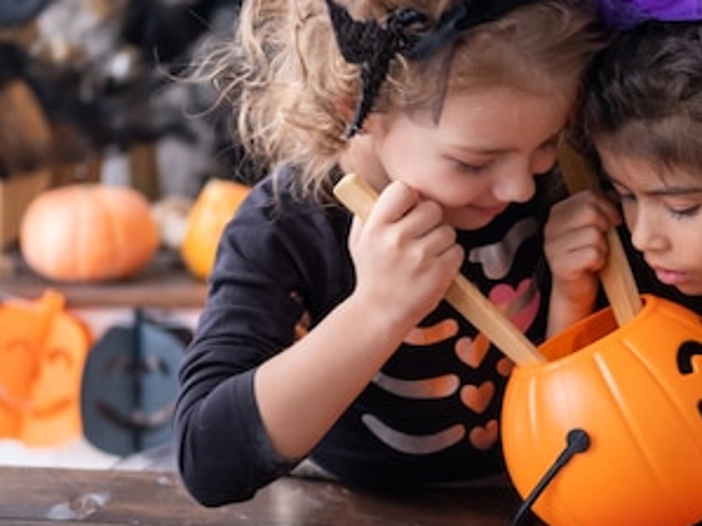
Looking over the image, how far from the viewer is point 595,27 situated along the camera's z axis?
121cm

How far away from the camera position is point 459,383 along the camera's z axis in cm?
139

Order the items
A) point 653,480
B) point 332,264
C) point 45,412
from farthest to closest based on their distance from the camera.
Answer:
point 45,412
point 332,264
point 653,480

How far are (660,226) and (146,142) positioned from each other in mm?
1787

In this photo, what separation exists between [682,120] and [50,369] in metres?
1.71

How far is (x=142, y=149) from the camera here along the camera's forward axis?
2927 millimetres

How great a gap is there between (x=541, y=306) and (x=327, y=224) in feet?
0.63

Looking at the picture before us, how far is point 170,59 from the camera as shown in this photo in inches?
111

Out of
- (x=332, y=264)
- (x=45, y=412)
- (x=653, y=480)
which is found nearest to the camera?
(x=653, y=480)

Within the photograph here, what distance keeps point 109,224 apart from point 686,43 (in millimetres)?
1638

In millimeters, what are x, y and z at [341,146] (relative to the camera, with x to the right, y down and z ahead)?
(-7, -91, 1265)

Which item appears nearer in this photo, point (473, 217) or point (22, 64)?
point (473, 217)

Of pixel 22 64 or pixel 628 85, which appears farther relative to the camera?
pixel 22 64

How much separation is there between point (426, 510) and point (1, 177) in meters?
1.67

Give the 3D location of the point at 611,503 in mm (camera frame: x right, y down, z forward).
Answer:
(184, 170, 1134)

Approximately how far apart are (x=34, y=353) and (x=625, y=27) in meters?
1.67

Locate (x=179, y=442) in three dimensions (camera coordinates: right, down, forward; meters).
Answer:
(-0.13, 0.14, 1.25)

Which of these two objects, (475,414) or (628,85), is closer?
(628,85)

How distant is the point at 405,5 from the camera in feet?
3.76

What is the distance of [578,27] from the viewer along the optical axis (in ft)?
3.89

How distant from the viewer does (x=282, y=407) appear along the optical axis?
121cm

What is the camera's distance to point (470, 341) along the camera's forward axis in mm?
1381

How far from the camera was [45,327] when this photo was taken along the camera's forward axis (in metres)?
2.66
